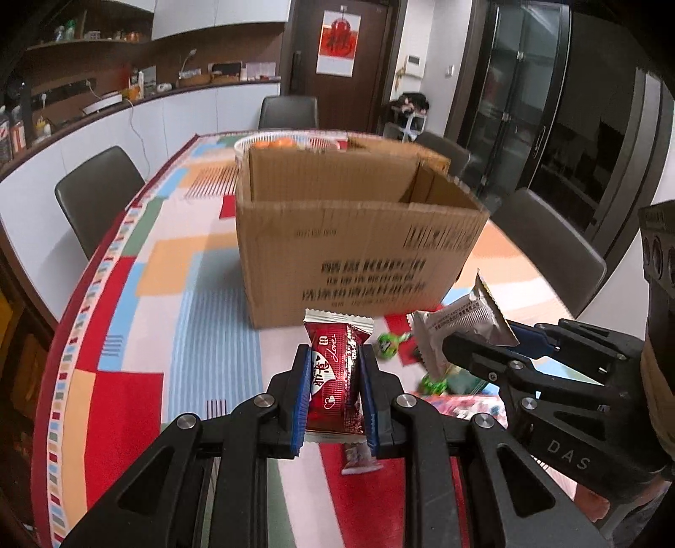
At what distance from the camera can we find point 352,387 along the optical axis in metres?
0.11

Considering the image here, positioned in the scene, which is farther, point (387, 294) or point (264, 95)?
point (264, 95)

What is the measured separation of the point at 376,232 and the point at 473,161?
74.64 inches

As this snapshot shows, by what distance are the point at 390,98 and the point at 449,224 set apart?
237.0 centimetres

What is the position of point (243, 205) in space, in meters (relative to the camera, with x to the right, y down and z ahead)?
(-0.063, -0.057, 0.166)

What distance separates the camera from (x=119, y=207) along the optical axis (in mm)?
597

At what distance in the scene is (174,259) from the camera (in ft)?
1.09

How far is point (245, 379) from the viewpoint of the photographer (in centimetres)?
23.0

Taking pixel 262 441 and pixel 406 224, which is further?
pixel 406 224

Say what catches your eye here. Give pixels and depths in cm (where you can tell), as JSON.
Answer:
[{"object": "white basket", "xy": [291, 141]}, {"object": "open cardboard box", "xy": [359, 249], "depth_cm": 21.3}, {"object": "colourful tablecloth", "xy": [127, 321], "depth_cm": 24.6}, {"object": "red snack packet", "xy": [336, 380], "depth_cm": 10.7}]

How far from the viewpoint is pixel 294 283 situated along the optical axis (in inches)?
8.99

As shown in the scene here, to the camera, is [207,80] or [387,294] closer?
[387,294]

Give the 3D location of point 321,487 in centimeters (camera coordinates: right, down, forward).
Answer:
(-1.1, 16.6, 16.7)

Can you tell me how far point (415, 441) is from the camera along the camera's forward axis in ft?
0.20

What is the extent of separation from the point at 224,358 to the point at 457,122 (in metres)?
2.10

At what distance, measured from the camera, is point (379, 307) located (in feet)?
0.93

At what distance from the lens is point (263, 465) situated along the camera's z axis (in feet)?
0.20

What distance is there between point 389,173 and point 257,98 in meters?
1.77
